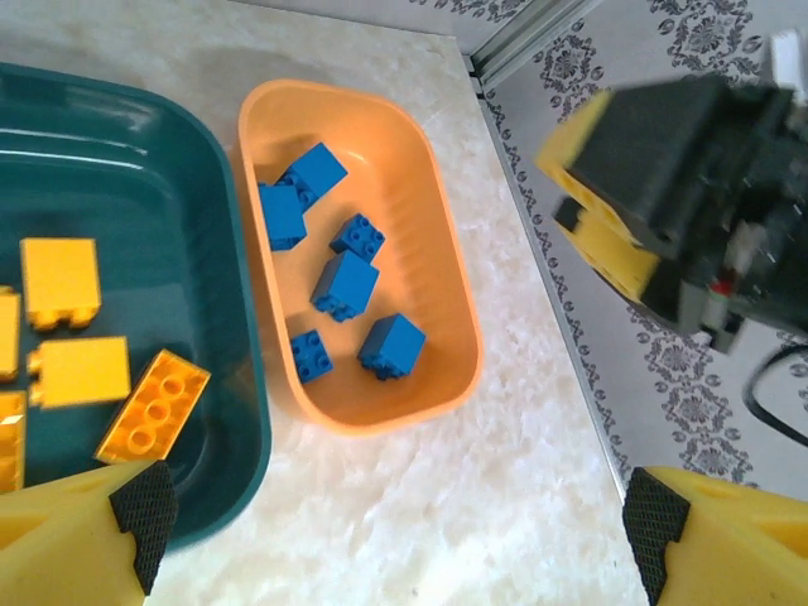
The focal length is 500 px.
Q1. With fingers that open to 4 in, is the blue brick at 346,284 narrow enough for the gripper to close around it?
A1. yes

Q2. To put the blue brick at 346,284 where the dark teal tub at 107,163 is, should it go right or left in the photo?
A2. left

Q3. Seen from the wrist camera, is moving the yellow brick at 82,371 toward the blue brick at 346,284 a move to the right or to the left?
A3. right

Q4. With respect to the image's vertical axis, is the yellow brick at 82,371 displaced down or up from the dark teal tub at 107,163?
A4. down

